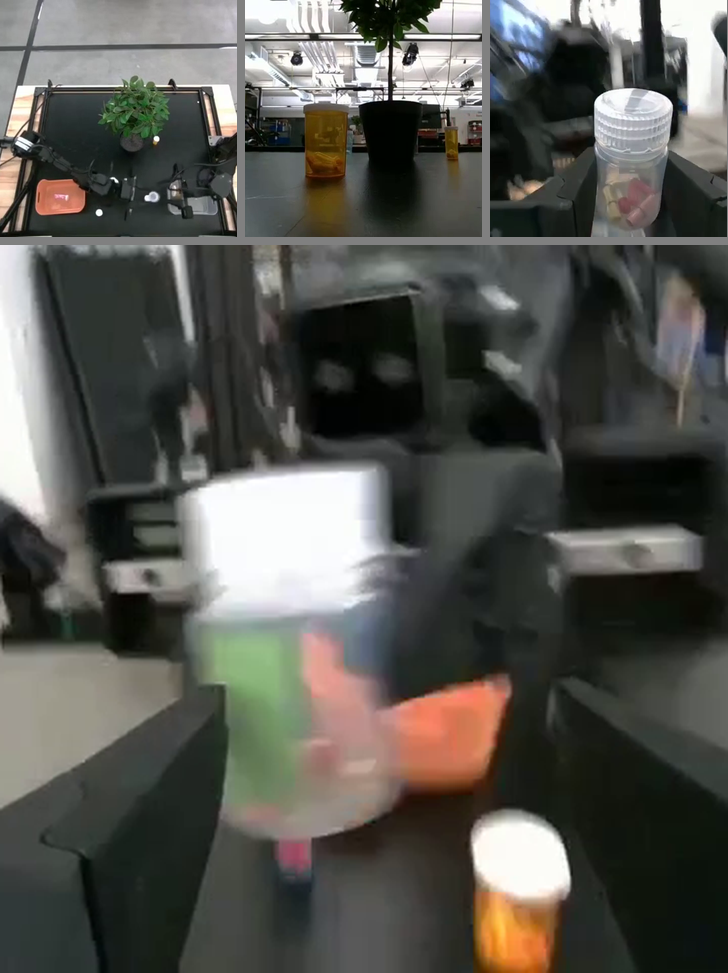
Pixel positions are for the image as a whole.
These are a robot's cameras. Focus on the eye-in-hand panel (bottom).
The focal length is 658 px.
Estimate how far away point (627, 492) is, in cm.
17.2
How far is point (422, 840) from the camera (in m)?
0.421
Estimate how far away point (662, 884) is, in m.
0.076
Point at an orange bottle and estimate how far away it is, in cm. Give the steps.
Location: (519, 883)
Endpoints: (473, 890), (569, 890)
Size in pixels = 569 - 473 = 96 px
Real size ≈ 4.4 cm
Distance from the camera = focal length × real size / size in pixels = 658 × 4.4 / 96 = 30.2 cm
